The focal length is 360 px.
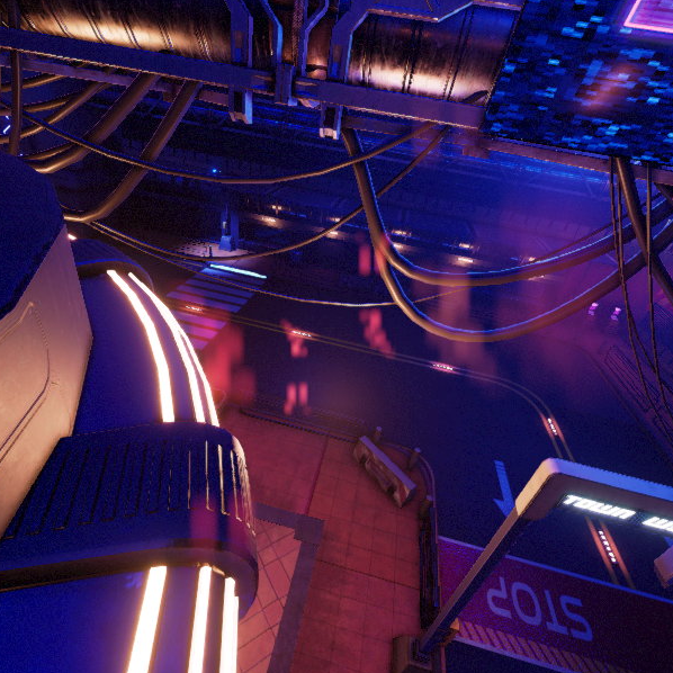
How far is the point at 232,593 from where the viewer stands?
47.7 inches

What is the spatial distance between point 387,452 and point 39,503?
13.6 m

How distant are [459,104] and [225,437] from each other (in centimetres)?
397

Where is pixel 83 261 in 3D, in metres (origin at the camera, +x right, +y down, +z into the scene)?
(-1.83, -0.54, 2.57)

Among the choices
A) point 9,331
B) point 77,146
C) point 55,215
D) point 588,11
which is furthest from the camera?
point 77,146

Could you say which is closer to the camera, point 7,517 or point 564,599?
point 7,517

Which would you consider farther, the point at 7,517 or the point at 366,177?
the point at 366,177

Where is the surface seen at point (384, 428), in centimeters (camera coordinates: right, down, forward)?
(200, 386, 1518)

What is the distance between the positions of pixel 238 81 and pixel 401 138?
2017 mm

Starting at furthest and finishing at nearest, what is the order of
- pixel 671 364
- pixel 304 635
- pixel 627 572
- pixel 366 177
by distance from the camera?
pixel 671 364
pixel 627 572
pixel 304 635
pixel 366 177

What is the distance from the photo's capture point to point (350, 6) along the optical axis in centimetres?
353

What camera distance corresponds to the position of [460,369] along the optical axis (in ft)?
65.1

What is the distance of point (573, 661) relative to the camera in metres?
9.31

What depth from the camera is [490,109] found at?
3.63m

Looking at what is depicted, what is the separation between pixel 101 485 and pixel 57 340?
614mm

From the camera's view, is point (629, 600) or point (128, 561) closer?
point (128, 561)

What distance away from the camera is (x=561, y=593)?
10670 mm

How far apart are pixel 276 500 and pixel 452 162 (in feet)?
70.1

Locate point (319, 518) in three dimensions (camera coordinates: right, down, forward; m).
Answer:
(-0.55, 5.65, 11.19)

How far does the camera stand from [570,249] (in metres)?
22.3

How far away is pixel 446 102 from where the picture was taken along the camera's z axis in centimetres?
375

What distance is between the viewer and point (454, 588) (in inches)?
406

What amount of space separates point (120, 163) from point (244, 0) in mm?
29966
